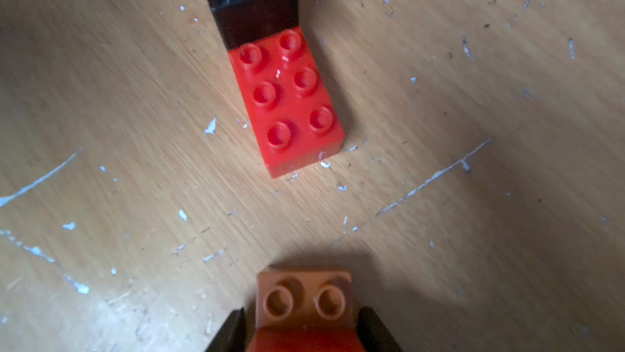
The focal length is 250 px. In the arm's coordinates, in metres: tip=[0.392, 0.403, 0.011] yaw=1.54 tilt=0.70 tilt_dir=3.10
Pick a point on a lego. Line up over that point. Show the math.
Lego: pixel (297, 127)
Spot straight below the gripper: (296, 323)
Offset right in the image ≈ 0.000 m
Offset up in the image ≈ 0.066 m
Image right, in the arm's axes = (cos(yaw), sin(yaw)) = (cos(1.54), sin(1.54)) = (0.031, 1.000)
Image up, in the arm's axes = (-sin(yaw), cos(yaw)) = (-1.000, 0.031)
Move = offset right · image right + offset up · image up = 0.000 · (0.031, 1.000) + 0.066 · (-1.000, 0.031) = (-0.066, 0.002) m
New position = tip + move = (0.392, 0.403) + (-0.066, 0.002) = (0.326, 0.405) m
Length of the move = √((-0.066)² + 0.002²) = 0.066 m
Lined up before the move (within 0.02 m)? 0.066 ≥ 0.02, so no
